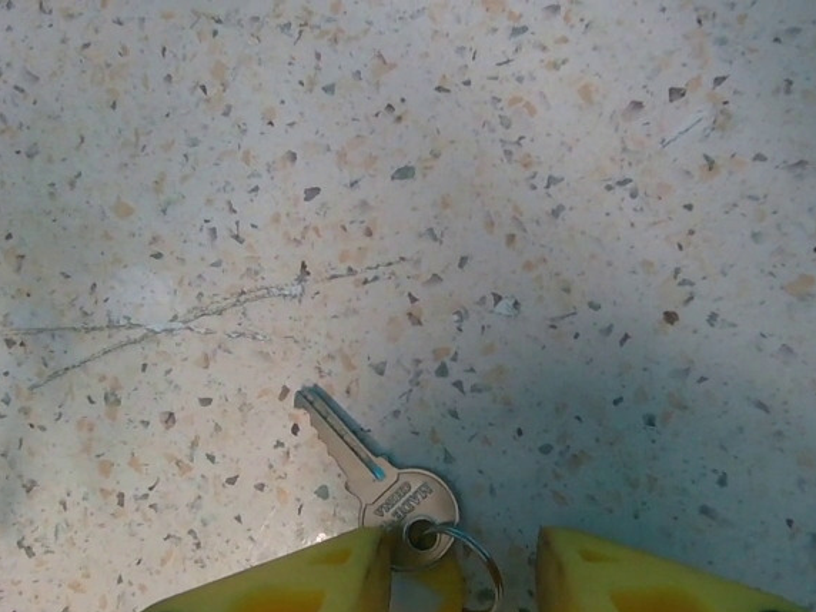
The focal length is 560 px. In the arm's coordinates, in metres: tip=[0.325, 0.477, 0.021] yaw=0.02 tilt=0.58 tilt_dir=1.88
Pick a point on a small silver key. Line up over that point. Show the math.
Small silver key: at (400, 498)
Spot straight below the gripper: (467, 547)
Gap right in the picture ≈ -0.012 m
Gap up in the picture ≈ 0.008 m
Picture right, in the arm's axes = (cos(yaw), sin(yaw)) = (cos(0.02), sin(0.02)) = (1.000, 0.020)
Picture up, in the arm's axes = (-sin(yaw), cos(yaw)) = (-0.020, 1.000)
Move = gap right × picture right + gap up × picture up = -0.012 × (1.000, 0.020) + 0.008 × (-0.020, 1.000) = (-0.012, 0.008) m
Target = tip + move = (0.325, 0.477) + (-0.012, 0.008) = (0.313, 0.485) m
Length of the move = √((-0.012)² + 0.008²) = 0.014 m
Lined up before moving (within 0.02 m)? 0.014 < 0.02, so yes
